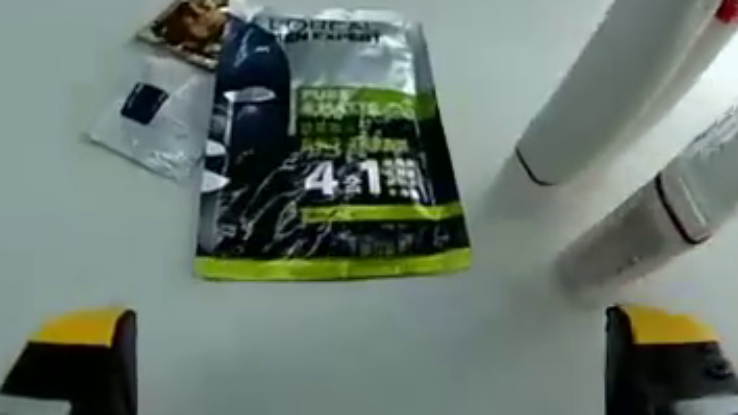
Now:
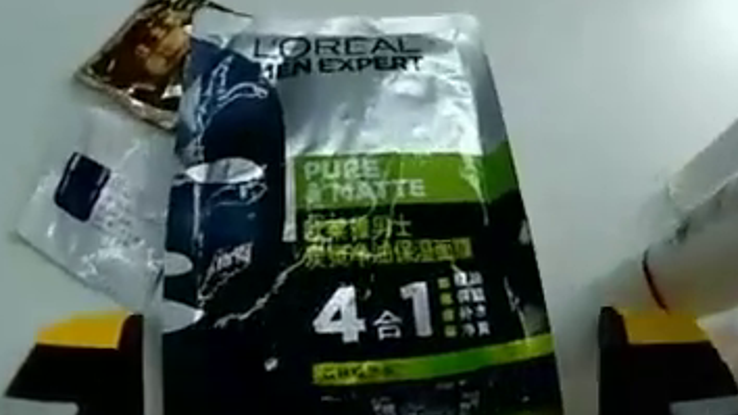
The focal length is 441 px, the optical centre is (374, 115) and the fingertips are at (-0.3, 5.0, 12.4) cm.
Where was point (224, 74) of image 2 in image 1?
[248, 38]
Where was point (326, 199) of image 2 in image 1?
[315, 111]
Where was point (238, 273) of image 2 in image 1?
[255, 155]
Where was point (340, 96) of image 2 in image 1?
[326, 55]
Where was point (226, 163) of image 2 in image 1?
[250, 90]
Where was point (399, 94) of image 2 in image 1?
[364, 56]
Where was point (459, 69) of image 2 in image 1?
[404, 44]
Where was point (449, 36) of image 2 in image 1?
[399, 24]
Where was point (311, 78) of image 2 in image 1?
[307, 43]
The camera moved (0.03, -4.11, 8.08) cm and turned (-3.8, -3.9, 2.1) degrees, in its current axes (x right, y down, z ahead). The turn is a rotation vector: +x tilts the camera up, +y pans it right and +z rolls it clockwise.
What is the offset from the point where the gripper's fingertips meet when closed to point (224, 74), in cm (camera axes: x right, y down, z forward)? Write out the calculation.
Match in image 1: (248, 38)
Lens distortion: small
With the camera's turn undone = (248, 38) rotated by (3.8, 3.9, -2.1) degrees = (275, 13)
Shift in y = 13 − 74 = -61 px
Pixels from centre = 13 − 115 = -102 px
Depth = (focal length × move down − pixels from centre × move ahead) / shift = (441 × (-4.11) − (-102) × 8.08) / (-61) = (-1812.51 − (-824.16)) / (-61) = -988.35 / (-61) = 16.2 cm
Right of the camera ≈ -5.8 cm
Down from the camera ≈ -1.6 cm
Offset = (right, down, depth) − fingertips = (-5.8, -1.6, 16.2) − (-0.3, 5.0, 12.4) = (-5.5, -6.6, 3.8) cm
Would the fingertips close on that exact spot? no
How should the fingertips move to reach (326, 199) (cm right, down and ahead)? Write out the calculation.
Match in image 1: (315, 111)
Lens distortion: small
With the camera's turn undone = (315, 111) rotated by (3.8, 3.9, -2.1) degrees = (345, 83)
Shift in y = 83 − 199 = -116 px
Pixels from centre = 83 − 115 = -32 px
Depth = (focal length × move down − pixels from centre × move ahead) / shift = (441 × (-4.11) − (-32) × 8.08) / (-116) = (-1812.51 − (-258.56)) / (-116) = -1553.95 / (-116) = 13.4 cm
Right of the camera = (x − centre x) × depth / focal length = (326 − 374) × 13.4 / 441 = -1.5 cm
Down from the camera = (y − centre y) × depth / focal length = (199 − 115) × 13.4 / 441 = 2.6 cm
Offset = (right, down, depth) − fingertips = (-1.5, 2.6, 13.4) − (-0.3, 5.0, 12.4) = (-1.2, -2.4, 1.0) cm
Would the fingertips close on that exact spot? no
